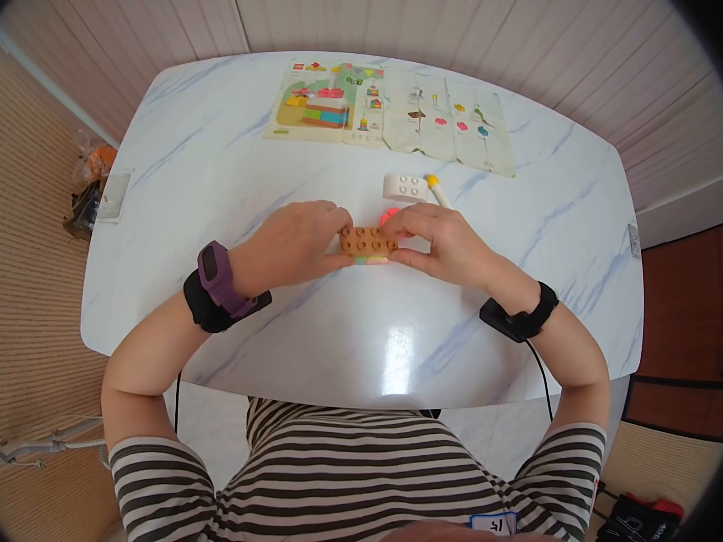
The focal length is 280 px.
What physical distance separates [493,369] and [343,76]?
0.523 metres

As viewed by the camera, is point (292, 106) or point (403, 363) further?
point (292, 106)

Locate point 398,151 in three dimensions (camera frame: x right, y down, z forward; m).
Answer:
(0.057, -0.176, 0.383)

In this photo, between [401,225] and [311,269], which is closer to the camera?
[311,269]

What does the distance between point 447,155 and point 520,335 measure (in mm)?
280

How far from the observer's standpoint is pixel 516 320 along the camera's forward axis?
266mm

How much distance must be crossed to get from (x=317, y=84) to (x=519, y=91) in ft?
1.469

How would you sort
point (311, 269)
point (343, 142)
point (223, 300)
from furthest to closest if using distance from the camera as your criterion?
point (343, 142) → point (311, 269) → point (223, 300)

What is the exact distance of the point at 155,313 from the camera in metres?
0.196

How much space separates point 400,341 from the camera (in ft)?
1.122

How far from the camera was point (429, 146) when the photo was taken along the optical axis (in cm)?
38.8

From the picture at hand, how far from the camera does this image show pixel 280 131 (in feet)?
1.210

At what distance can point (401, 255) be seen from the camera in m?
0.288

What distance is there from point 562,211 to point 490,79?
31.4 cm

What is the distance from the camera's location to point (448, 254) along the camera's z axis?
0.250 m

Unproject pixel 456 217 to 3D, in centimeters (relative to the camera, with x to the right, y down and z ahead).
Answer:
(9.2, -5.1, 25.3)

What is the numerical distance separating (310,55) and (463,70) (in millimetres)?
310

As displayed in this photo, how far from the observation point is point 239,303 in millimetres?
200

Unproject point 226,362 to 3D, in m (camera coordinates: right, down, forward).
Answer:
(-0.175, 0.121, 0.319)

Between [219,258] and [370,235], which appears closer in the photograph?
[219,258]

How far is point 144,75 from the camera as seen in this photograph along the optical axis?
0.383 metres

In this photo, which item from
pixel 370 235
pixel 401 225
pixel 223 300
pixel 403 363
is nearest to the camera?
pixel 223 300

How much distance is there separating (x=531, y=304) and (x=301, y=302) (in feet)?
0.875
